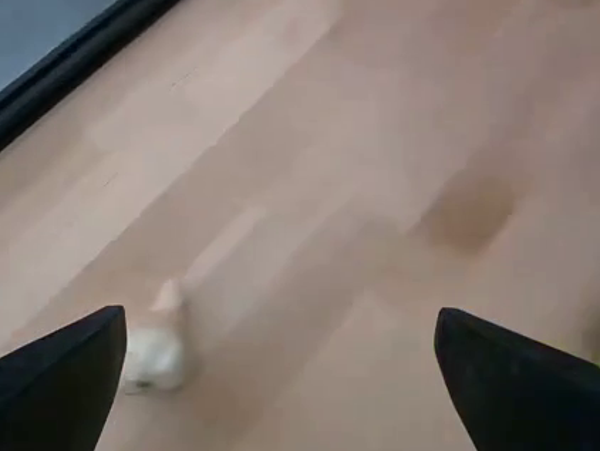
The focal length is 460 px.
* **the garlic at (x=151, y=352) lateral offset from jaws (millimeters):** left 58
* **fingers-to-garlic at (x=151, y=352) vertical offset, gripper frame (millimeters):** down 77
* **distance from camera to the garlic at (x=151, y=352) (millimeters):** 239
